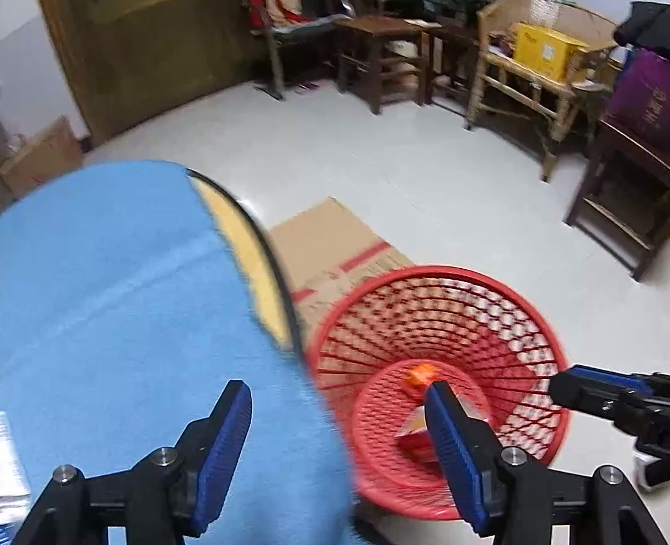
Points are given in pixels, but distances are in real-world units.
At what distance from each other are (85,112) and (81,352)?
94.19 inches

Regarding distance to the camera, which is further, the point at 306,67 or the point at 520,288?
the point at 306,67

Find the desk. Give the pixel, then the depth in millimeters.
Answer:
(94,293), 311 millimeters

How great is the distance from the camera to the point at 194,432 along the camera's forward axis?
0.082 metres

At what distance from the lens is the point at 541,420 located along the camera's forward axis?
10.92 inches

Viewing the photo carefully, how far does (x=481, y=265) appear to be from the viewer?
107.3 cm

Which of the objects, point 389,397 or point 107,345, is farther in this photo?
point 389,397

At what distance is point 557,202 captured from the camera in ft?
4.121

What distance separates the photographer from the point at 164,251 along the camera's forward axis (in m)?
0.337

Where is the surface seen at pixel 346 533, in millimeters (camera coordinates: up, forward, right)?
(-172, 191, 8)

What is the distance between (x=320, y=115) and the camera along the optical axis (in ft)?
5.991

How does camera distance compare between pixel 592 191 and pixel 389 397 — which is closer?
pixel 389 397

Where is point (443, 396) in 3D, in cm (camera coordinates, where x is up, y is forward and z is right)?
(-3.7, 10.0, 3.3)

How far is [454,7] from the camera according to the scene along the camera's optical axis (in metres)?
1.615

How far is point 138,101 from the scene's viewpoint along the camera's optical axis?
2011 mm

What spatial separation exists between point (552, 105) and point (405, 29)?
800mm

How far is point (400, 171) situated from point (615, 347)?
1.051 m

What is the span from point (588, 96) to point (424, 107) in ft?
3.095
